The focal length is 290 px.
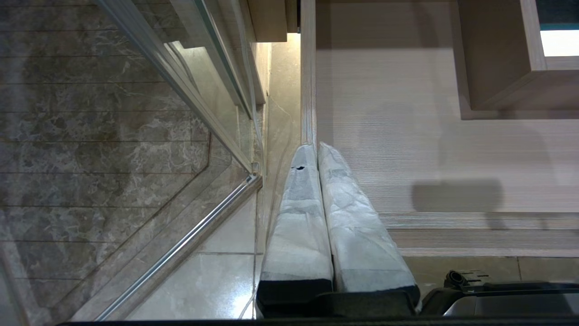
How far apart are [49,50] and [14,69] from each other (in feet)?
0.32

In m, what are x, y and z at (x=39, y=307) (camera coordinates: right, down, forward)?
(-0.539, 0.305, 0.624)

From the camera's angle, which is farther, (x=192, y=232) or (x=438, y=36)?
(x=192, y=232)

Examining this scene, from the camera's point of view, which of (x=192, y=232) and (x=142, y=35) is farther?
(x=192, y=232)

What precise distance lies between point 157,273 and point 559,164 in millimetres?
754

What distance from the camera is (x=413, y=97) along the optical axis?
1.510 ft

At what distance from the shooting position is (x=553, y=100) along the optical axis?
416mm

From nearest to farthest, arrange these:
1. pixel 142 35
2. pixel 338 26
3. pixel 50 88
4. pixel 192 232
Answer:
1. pixel 142 35
2. pixel 338 26
3. pixel 192 232
4. pixel 50 88

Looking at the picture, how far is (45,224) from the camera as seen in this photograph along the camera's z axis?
660 mm

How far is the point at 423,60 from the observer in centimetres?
47.2

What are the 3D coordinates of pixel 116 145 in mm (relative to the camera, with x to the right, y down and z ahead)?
(-415, -48, 697)

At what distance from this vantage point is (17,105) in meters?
0.73

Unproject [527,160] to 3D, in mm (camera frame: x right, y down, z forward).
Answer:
(357, -7, 438)

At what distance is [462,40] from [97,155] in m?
0.79

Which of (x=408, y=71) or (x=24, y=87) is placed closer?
(x=408, y=71)

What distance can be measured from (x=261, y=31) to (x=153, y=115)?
0.37m

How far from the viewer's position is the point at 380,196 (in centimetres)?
42.9

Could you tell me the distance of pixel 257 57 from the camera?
1.757 ft

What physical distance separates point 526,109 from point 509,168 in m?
0.10

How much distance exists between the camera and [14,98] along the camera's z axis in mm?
734

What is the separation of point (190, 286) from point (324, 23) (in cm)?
59.5

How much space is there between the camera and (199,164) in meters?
0.68

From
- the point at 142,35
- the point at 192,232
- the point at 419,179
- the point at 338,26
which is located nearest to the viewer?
the point at 142,35
